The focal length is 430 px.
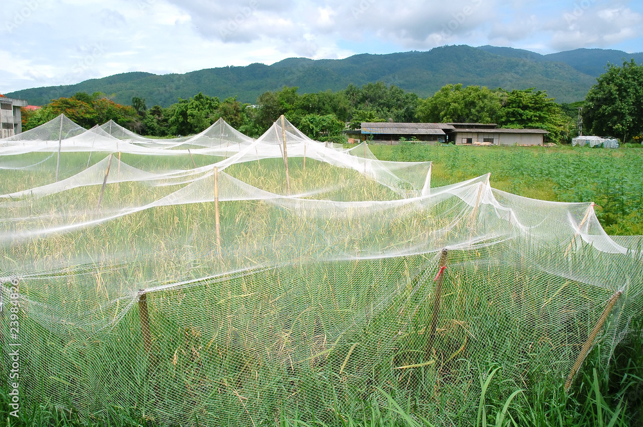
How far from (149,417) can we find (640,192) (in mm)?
6706

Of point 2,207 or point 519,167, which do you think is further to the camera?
point 519,167

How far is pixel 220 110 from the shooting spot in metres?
45.3

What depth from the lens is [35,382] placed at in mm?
2156

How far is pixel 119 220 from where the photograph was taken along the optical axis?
3.96 meters

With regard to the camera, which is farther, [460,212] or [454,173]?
[454,173]

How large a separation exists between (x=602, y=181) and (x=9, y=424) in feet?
30.7

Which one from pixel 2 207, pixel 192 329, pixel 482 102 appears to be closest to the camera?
pixel 192 329

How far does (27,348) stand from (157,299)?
79 cm

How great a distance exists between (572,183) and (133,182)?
8.43 m

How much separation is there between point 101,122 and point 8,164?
1418 inches

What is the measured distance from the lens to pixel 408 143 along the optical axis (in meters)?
23.8

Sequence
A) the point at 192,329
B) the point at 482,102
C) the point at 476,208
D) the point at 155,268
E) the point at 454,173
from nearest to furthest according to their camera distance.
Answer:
the point at 192,329 < the point at 155,268 < the point at 476,208 < the point at 454,173 < the point at 482,102

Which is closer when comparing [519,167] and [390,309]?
[390,309]

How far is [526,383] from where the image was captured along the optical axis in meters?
2.27

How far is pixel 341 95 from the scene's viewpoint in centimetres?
6228

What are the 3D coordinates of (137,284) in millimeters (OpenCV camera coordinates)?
(-992, 381, 2330)

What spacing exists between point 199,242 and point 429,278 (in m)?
2.23

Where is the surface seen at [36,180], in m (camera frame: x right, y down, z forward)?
(-5.79, -0.68, 8.80)

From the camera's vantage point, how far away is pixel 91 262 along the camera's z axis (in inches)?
108

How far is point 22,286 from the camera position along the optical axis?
7.13 feet

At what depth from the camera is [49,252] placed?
10.5 feet

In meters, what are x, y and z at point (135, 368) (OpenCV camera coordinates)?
(-0.90, 0.75, 2.09)
